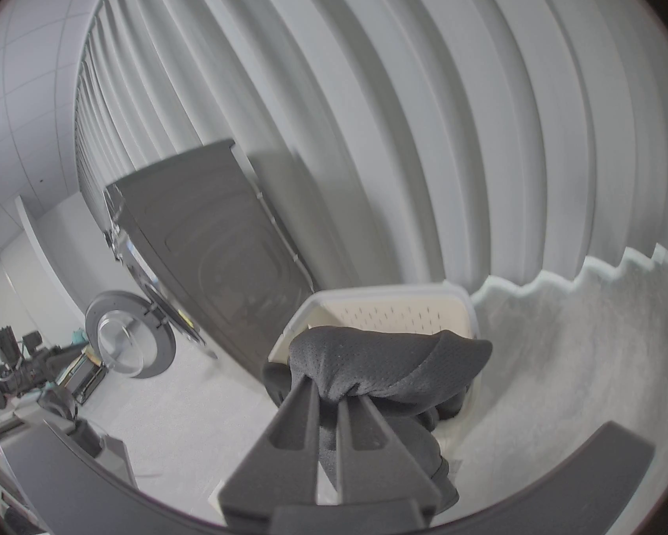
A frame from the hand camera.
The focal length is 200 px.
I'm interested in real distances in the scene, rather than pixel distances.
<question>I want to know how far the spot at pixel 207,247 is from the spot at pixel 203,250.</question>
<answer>roughly 12 millimeters</answer>
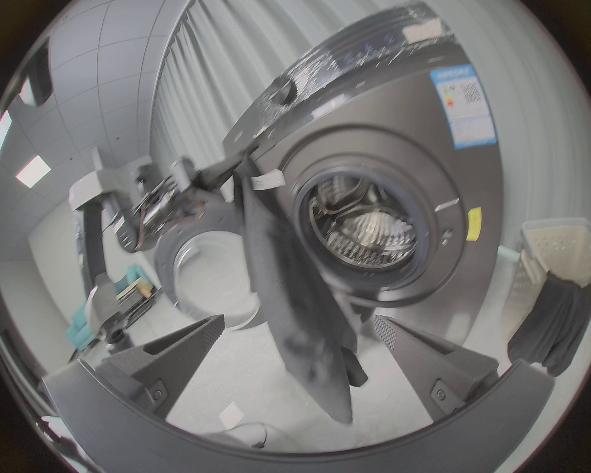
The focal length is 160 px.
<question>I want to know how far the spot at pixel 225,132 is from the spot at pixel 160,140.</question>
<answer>roughly 2419 millimeters</answer>
